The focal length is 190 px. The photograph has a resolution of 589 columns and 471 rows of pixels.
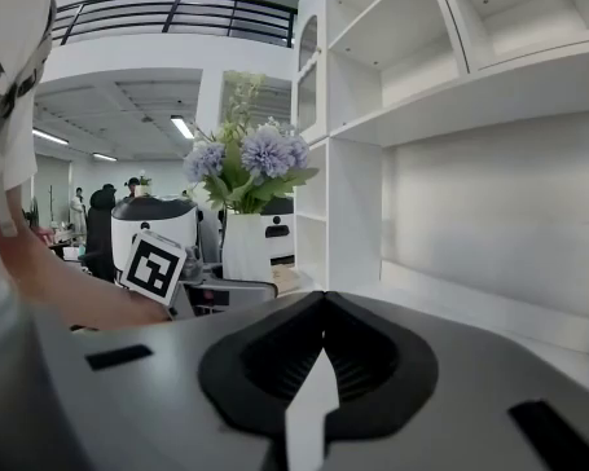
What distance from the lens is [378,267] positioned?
68.3 centimetres

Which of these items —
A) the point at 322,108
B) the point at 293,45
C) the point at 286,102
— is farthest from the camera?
the point at 286,102

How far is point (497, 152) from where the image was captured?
28.9 cm

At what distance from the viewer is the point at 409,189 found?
1.930 ft

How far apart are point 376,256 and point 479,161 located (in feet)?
1.497

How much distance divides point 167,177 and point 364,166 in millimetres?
5141

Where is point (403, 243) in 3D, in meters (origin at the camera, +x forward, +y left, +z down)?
(0.655, -0.397, 0.041)

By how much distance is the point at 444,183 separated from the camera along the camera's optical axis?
457 mm

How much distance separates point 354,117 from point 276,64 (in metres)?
1.822

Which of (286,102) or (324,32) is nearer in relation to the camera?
(324,32)

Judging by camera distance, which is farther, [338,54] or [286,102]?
[286,102]

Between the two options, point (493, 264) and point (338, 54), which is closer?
point (493, 264)

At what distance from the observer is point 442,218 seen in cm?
48.7

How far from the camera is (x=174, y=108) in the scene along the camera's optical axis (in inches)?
98.04

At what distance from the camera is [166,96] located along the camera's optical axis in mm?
2182

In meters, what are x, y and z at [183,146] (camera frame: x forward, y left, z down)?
(3.941, 2.587, -1.891)

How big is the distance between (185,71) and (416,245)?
243.4 centimetres

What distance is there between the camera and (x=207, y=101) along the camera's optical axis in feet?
4.992

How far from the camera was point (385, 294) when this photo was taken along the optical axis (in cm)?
60.0

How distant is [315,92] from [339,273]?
613 mm

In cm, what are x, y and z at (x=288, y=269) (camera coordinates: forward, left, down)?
(75.4, 2.6, 13.1)

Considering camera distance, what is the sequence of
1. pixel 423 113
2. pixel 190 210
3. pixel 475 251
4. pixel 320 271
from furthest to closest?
pixel 190 210
pixel 320 271
pixel 475 251
pixel 423 113

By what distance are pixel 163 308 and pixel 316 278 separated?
0.608m
